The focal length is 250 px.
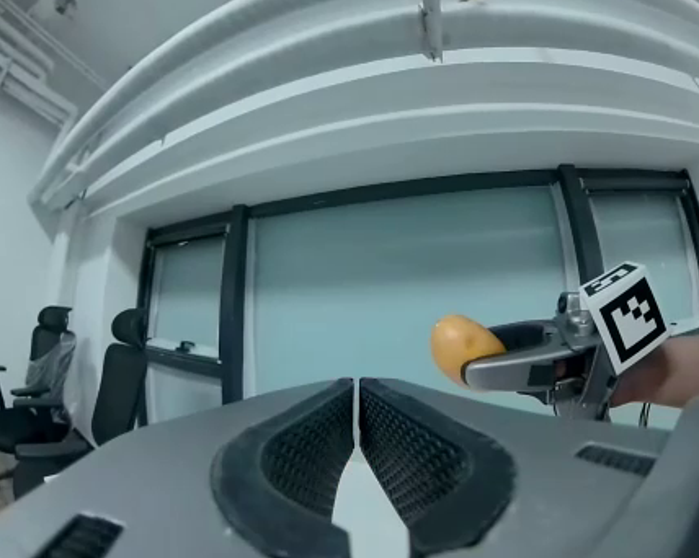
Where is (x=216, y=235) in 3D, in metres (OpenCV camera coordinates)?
(-0.821, -0.256, 1.398)

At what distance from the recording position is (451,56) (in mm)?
651

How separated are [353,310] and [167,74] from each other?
125.3 centimetres

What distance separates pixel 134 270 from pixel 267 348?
4.026 feet

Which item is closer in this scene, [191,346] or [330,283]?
[330,283]

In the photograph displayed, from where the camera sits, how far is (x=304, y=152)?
92.6 cm

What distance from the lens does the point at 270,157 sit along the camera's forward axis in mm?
975

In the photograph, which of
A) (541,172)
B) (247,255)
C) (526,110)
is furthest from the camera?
(247,255)

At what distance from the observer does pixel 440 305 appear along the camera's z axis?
1047mm

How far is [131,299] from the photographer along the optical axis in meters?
1.46

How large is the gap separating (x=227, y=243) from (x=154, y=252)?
0.84 meters

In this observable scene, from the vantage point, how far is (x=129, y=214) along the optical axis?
131.1cm

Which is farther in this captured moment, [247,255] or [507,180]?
[247,255]

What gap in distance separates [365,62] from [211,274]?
1395mm

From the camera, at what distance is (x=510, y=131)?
2.291ft

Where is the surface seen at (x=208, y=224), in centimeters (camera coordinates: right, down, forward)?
(-89.1, -33.2, 140.5)

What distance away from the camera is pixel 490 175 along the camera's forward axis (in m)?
0.98
